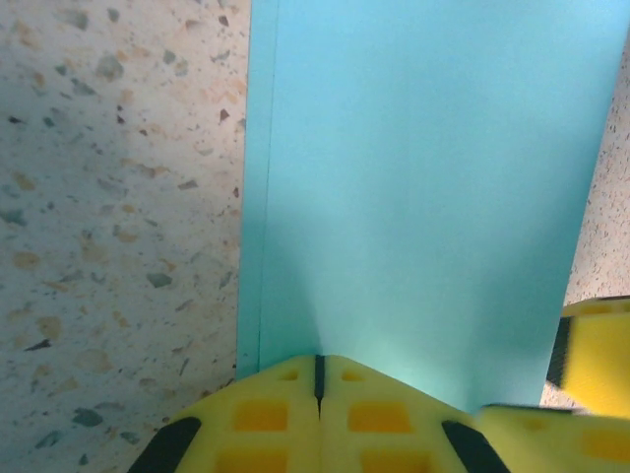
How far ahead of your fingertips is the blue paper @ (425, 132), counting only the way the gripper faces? 3.2 cm
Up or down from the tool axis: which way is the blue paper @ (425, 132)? up
